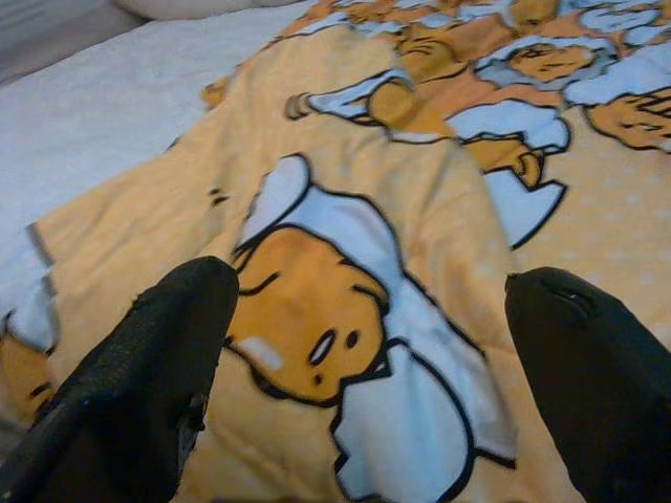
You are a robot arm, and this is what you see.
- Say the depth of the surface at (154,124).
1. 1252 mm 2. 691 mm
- 2
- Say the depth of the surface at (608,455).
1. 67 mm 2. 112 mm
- 1
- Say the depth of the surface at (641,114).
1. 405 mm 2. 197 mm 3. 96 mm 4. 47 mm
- 1
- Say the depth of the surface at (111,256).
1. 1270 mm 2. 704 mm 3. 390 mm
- 3
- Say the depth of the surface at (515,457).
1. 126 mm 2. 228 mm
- 2
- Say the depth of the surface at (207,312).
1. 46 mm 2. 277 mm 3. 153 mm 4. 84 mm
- 4
